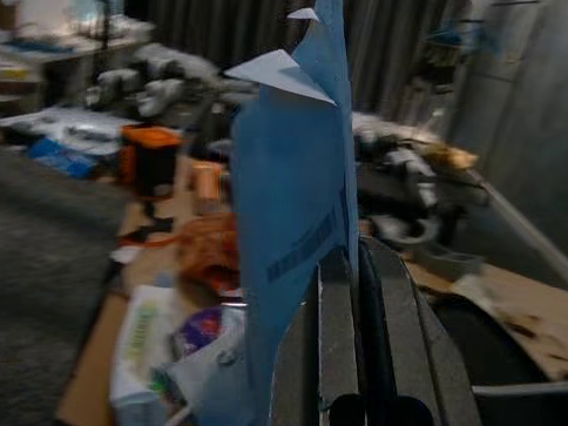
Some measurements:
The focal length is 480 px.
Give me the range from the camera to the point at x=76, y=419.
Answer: approx. 30.6 centimetres
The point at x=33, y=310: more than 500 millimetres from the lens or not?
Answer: no
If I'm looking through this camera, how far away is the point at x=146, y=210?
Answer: approx. 60.2 centimetres
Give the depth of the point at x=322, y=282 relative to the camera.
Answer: approx. 8.6 centimetres
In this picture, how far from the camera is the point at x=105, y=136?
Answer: approx. 78.8 centimetres
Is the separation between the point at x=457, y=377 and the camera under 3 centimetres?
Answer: no
